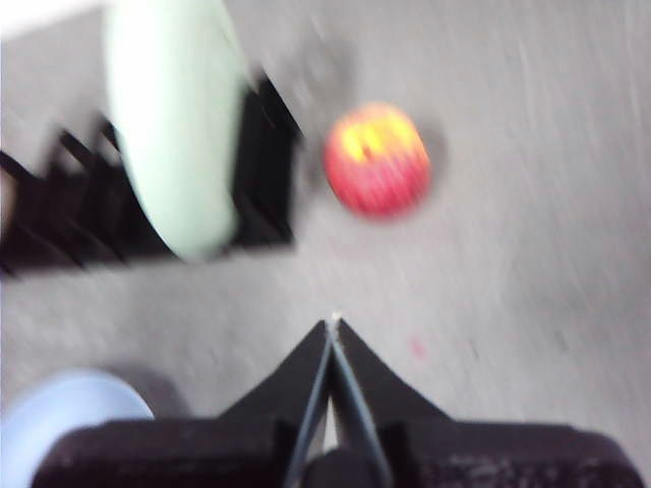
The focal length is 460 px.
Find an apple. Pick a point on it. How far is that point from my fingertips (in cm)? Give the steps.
Where the fingertips would meet: at (333, 331), depth ≈ 13.4 cm
Apple: at (377, 159), depth ≈ 32.1 cm
Forward = object depth - fingertip depth = 32.1 - 13.4 = 18.7 cm
Right of the fingertips ≈ 3.1 cm
Down from the fingertips ≈ -8.5 cm
Straight-line distance = sqrt(forward^2 + right^2 + down^2) = sqrt(18.7^2 + 3.1^2 + (-8.5)^2) = 20.8 cm
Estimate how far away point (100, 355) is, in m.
0.397
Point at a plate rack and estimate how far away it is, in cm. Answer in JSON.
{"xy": [91, 218], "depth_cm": 39.9}
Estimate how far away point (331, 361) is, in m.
0.109
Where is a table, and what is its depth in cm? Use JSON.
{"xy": [510, 255], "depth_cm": 31.7}
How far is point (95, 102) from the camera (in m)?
0.555
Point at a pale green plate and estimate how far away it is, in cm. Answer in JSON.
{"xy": [174, 133], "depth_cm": 25.0}
